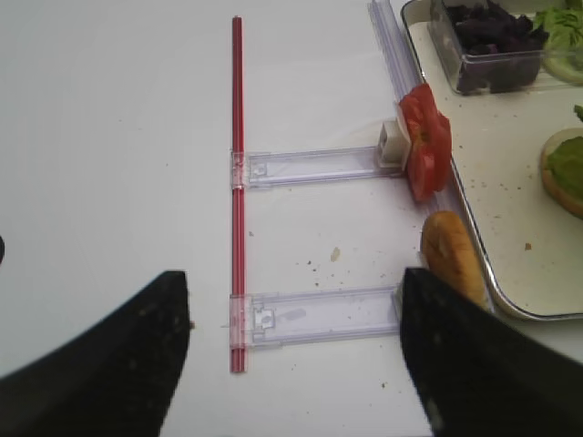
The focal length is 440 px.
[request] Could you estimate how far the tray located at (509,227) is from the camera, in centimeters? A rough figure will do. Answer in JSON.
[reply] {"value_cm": 34}
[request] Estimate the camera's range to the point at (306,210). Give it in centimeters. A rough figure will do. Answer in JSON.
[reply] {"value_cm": 36}
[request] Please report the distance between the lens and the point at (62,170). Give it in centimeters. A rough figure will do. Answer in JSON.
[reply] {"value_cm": 38}
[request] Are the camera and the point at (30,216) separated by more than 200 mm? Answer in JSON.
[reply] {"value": true}
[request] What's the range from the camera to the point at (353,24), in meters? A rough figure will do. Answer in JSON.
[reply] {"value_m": 0.47}
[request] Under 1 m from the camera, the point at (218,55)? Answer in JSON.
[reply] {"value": true}
